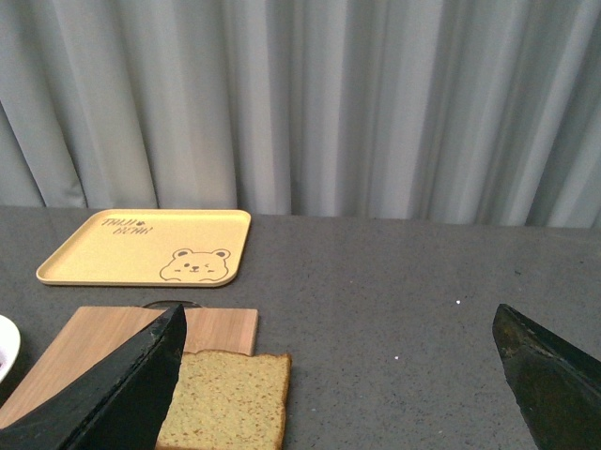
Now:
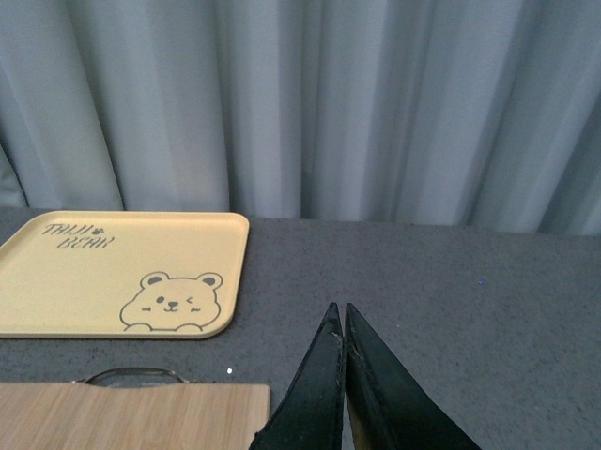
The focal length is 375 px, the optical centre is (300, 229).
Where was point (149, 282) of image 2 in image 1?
[179, 255]
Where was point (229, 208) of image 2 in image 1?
[236, 207]
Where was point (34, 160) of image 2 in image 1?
[96, 171]
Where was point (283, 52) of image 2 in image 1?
[273, 94]
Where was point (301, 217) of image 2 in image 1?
[291, 213]
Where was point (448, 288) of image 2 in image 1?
[393, 259]
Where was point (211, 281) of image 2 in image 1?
[222, 254]
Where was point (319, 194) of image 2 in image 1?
[305, 196]
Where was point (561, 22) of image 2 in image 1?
[468, 70]
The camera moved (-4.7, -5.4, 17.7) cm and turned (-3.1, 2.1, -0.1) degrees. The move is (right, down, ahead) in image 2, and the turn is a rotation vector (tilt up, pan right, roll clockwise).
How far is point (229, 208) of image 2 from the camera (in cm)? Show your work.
Same point in image 1: (236, 207)
Lens distortion: small
With the camera's turn undone = (236, 207) rotated by (3.1, -2.1, 0.1) degrees = (221, 186)
Parallax in y = 186 - 208 = -22 px
Pixels from centre = 186 - 229 = -43 px
Depth = (focal length * move down - pixels from centre * move ahead) / parallax = (375 * (-5.4) - (-43) * 17.7) / (-22) = (-2025 - (-761.1)) / (-22) = -1263.9 / (-22) = 57.5 cm
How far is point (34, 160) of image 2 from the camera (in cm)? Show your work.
Same point in image 1: (96, 171)
Lens distortion: small
With the camera's turn undone = (96, 171) rotated by (3.1, -2.1, 0.1) degrees = (76, 148)
Parallax in x = 76 - 34 = 42 px
Pixels from centre = 76 - 300 = -224 px
Depth = (focal length * move right - pixels from centre * move ahead) / parallax = (375 * (-4.7) - (-224) * 17.7) / 42 = (-1762.5 - (-3964.8)) / 42 = 2202.3 / 42 = 52.4 cm
